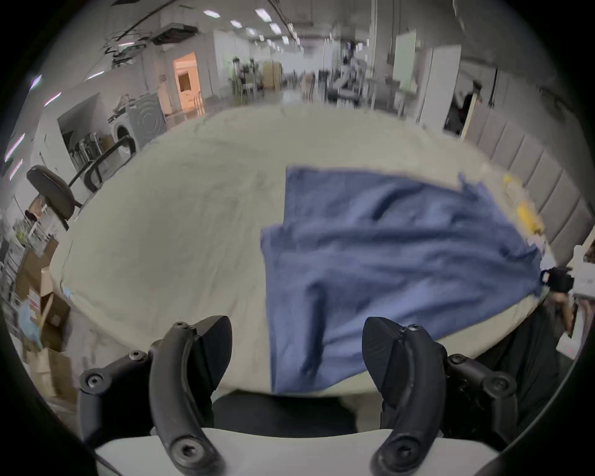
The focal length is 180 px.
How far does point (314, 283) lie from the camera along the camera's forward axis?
0.167m

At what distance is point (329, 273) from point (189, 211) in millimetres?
232

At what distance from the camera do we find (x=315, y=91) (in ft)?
12.872

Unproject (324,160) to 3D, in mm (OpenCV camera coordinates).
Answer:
(52, -153, 318)

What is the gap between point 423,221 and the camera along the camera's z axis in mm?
219

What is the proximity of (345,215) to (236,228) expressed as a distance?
14.4cm

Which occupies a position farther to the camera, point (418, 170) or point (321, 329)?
point (418, 170)

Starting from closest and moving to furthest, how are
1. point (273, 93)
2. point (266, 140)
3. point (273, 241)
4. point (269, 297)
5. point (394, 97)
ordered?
point (269, 297) → point (273, 241) → point (266, 140) → point (394, 97) → point (273, 93)

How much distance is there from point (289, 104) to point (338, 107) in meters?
0.244

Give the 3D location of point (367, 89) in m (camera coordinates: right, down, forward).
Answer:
(1.733, -3.753, 3.156)

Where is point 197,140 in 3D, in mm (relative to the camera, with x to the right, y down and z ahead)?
(-322, -317, 451)

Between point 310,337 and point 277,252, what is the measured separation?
0.323 feet

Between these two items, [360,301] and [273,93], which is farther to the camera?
[273,93]

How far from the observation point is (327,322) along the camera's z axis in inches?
5.86

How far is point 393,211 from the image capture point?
232mm

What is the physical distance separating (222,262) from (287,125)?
0.463 meters

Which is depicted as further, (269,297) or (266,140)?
(266,140)

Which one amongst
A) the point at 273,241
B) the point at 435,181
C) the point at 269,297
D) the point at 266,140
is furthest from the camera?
the point at 266,140

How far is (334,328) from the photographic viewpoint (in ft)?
0.477

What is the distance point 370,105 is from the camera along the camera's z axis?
9.935 feet

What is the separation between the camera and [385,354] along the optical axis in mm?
69

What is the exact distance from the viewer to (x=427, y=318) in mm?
140

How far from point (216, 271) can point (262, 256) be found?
5.6 cm
